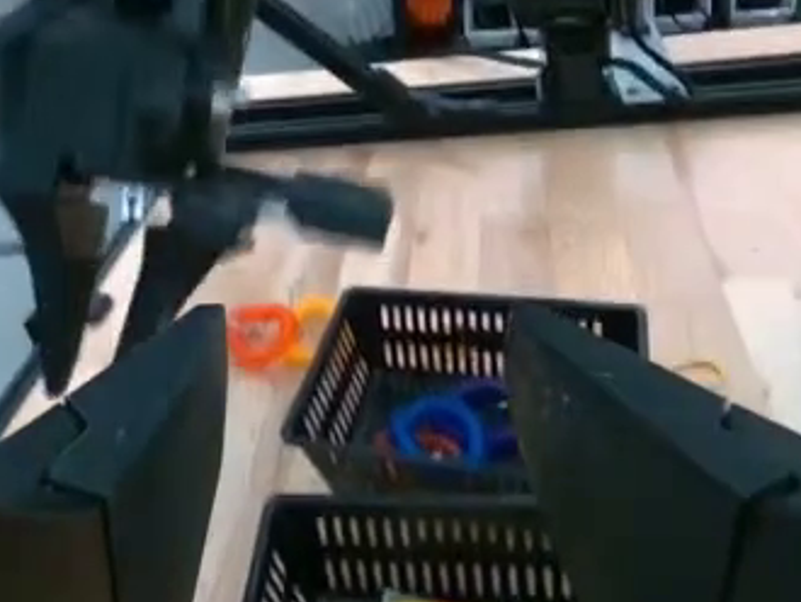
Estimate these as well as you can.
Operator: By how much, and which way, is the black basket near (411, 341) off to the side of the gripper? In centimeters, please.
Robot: About 5.8 centimeters right, I think.
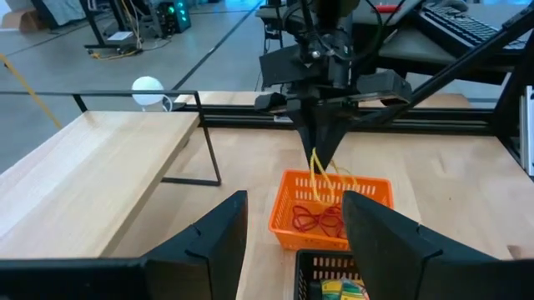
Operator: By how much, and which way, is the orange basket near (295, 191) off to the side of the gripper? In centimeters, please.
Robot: About 3.0 centimeters right, I think.
